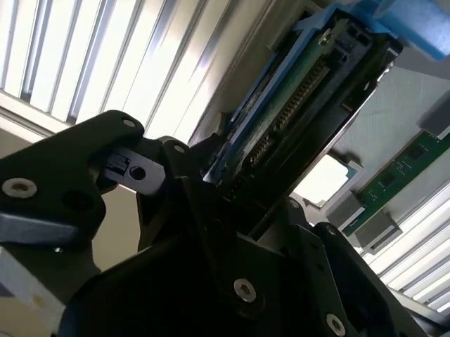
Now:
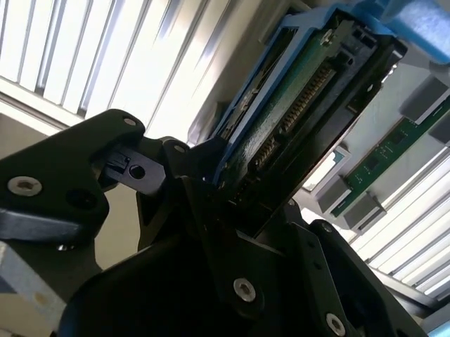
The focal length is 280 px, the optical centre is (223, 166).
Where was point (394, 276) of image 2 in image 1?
[405, 293]
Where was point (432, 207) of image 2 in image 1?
[448, 224]
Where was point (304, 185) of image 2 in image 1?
[313, 202]
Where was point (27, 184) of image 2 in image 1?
on the gripper
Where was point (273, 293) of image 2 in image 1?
on the gripper
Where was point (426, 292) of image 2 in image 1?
[438, 309]
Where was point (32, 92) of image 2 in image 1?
[18, 98]
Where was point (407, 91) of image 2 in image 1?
[428, 102]
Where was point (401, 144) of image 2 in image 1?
[420, 159]
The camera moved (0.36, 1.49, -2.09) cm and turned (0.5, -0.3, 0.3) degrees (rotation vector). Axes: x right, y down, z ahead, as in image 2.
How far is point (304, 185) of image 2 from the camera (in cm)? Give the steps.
In image 1: (313, 202)
Lens distortion: small
With the camera's turn undone = (313, 202) rotated by (-0.5, 0.3, -0.3) degrees = (315, 204)
Disparity in y = 204 - 185 = 19 px
Pixels from centre = 204 - 166 = 38 px
Depth = (focal length * move down - pixels from centre * move ahead) / disparity = (280 * 1.49 - 38 * (-2.09)) / 19 = (417.2 - (-79.42)) / 19 = 496.62 / 19 = 26.1 cm
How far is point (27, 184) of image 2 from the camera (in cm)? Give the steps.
In image 1: it moves with the camera, so can't triangulate
Depth by eye: about 6.6 cm
